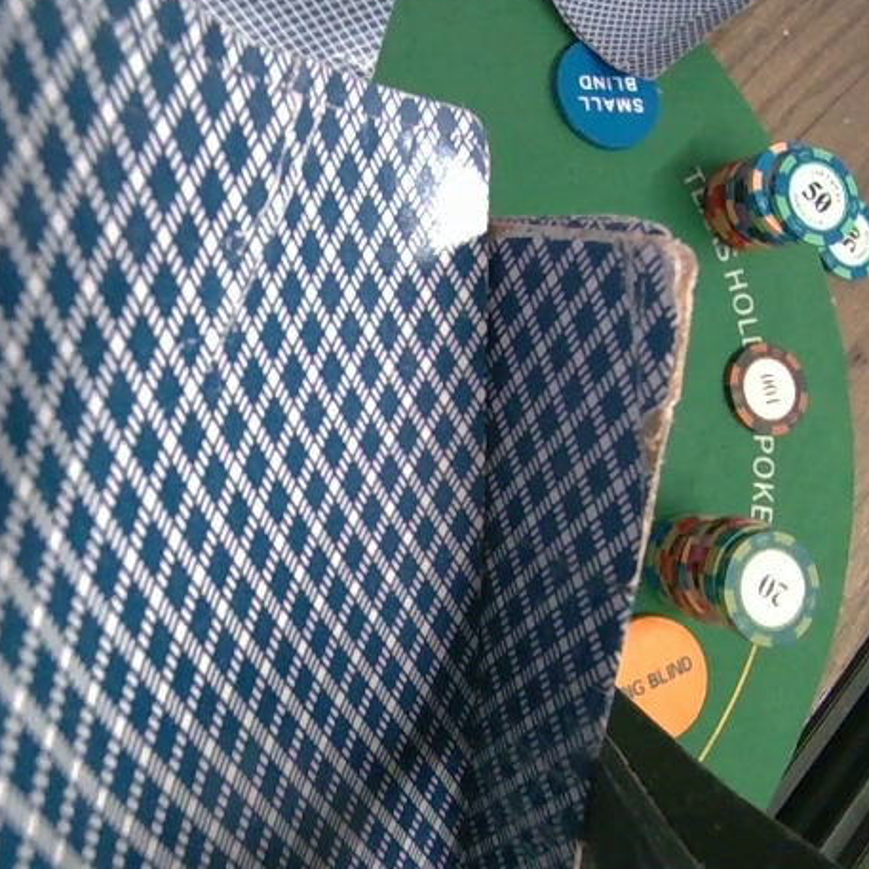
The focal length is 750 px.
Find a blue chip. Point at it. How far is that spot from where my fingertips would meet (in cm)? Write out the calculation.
Where the fingertips would meet: pixel (383, 690), depth ≈ 9.5 cm
Blue chip: pixel (609, 107), depth ≈ 31.3 cm
Forward = object depth - fingertip depth = 31.3 - 9.5 = 21.8 cm
Right of the fingertips ≈ 9.7 cm
Down from the fingertips ≈ -16.6 cm
Distance = √(forward² + right² + down²) = √(21.8² + 9.7² + (-16.6)²) = 29.1 cm
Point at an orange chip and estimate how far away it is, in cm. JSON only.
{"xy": [664, 670], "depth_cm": 29.1}
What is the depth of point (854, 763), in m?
0.324
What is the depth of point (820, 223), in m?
0.292
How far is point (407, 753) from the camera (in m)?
0.065
